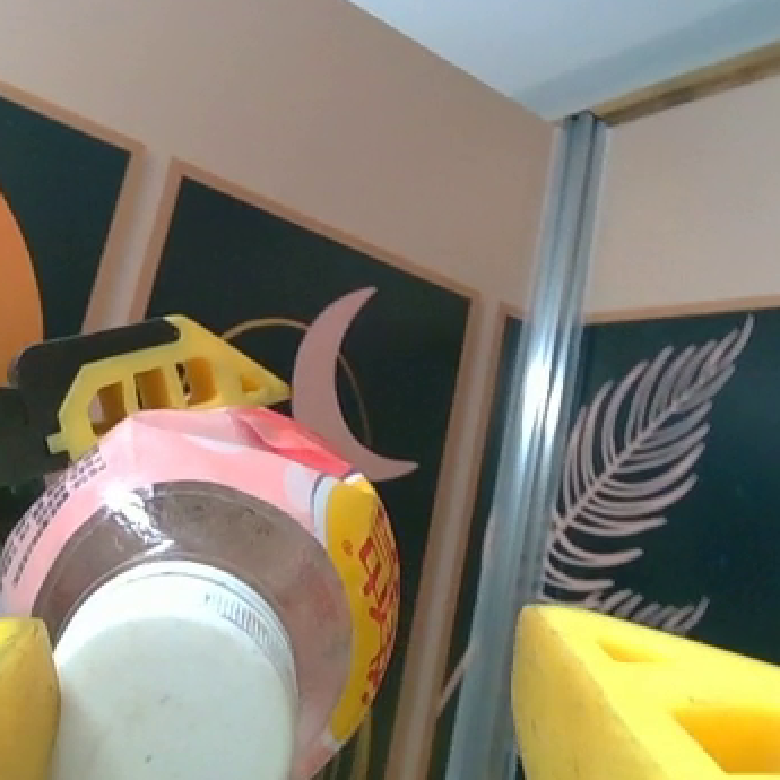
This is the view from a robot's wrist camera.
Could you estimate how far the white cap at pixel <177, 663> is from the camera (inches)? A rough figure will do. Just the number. 3
